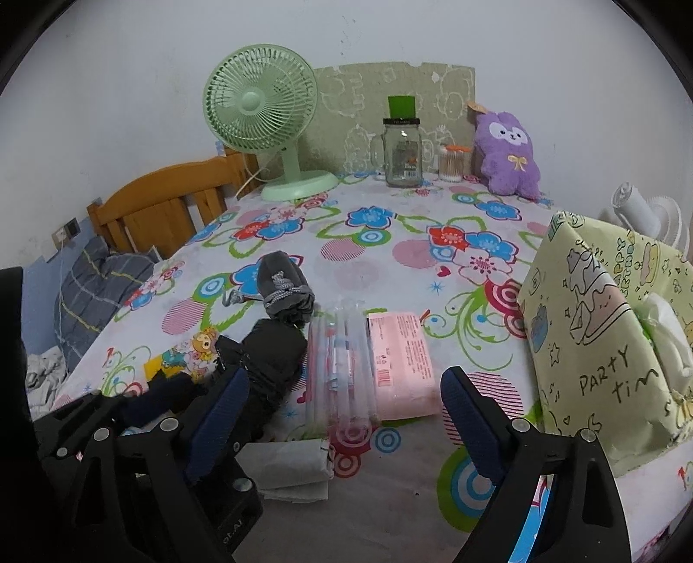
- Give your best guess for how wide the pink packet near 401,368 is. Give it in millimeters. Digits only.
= 39
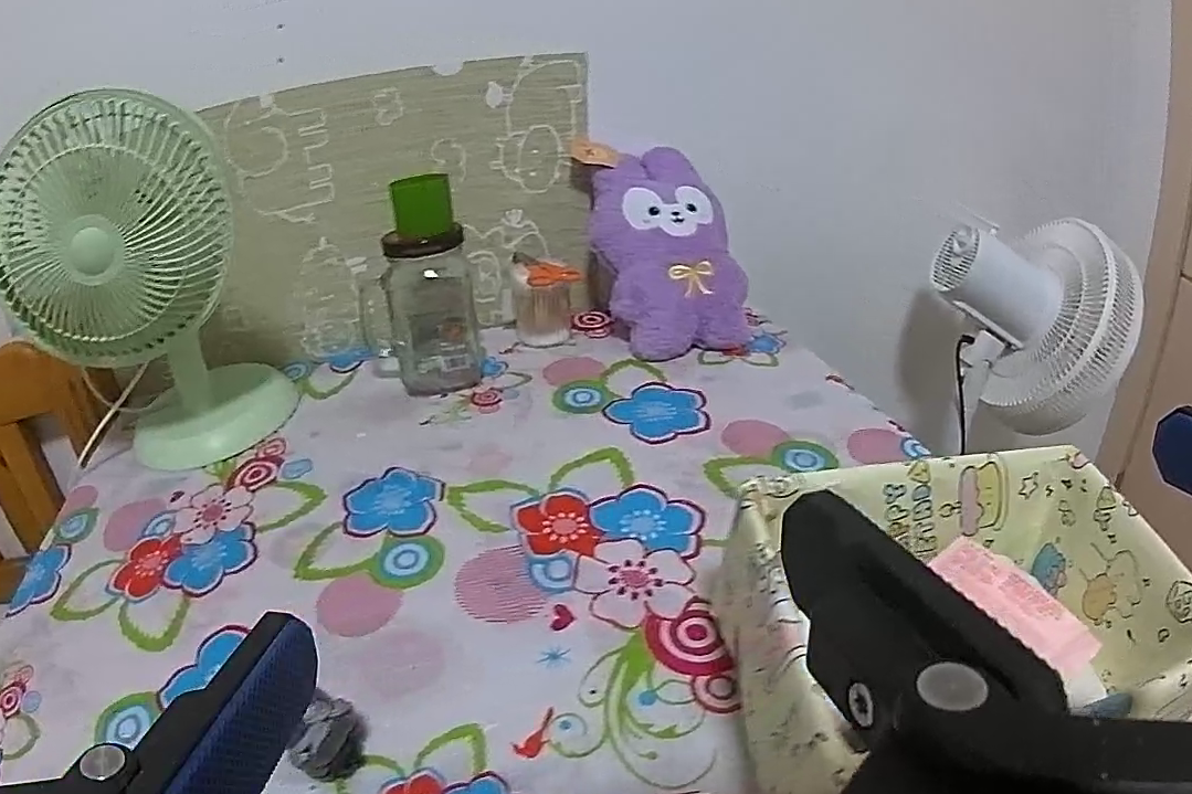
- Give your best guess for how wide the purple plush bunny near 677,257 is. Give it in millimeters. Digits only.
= 137
